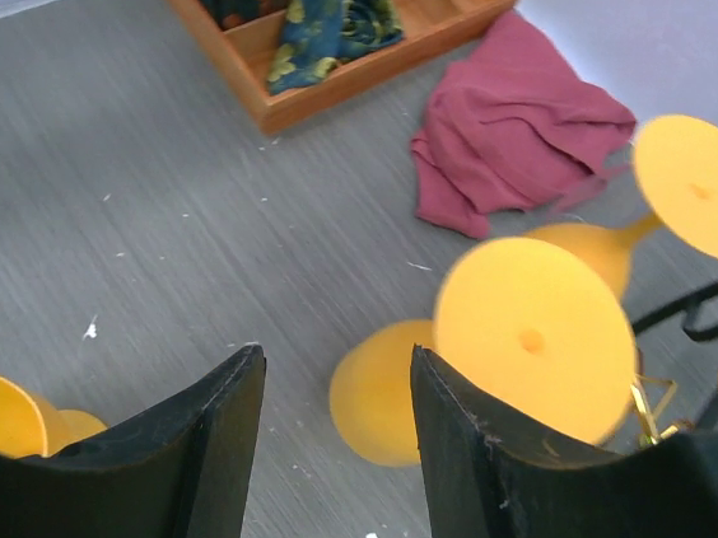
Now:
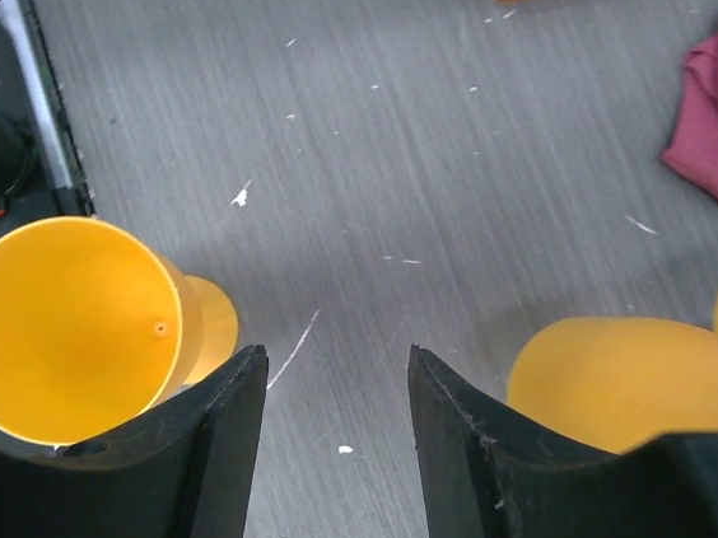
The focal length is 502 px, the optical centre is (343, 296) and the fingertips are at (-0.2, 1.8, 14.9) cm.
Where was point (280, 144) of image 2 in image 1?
[116, 279]
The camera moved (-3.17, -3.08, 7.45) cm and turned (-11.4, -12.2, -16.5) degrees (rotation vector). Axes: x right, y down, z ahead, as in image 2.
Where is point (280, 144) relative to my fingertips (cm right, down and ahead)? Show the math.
In image 1: (116, 279)
Lens distortion: small, but the parallax is too slight for a reliable depth
Estimated depth ≈ 35.8 cm
Right of the camera = (x − centre x) × depth ÷ focal length = (280 − 343) × 35.8 ÷ 502 = -4.5 cm
Down from the camera = (y − centre y) × depth ÷ focal length = (144 − 296) × 35.8 ÷ 502 = -10.8 cm
Offset = (right, down, depth) − fingertips = (-4.5, -10.8, 35.8) − (-0.2, 1.8, 14.9) = (-4.3, -12.6, 20.9) cm
Between the fingers? no
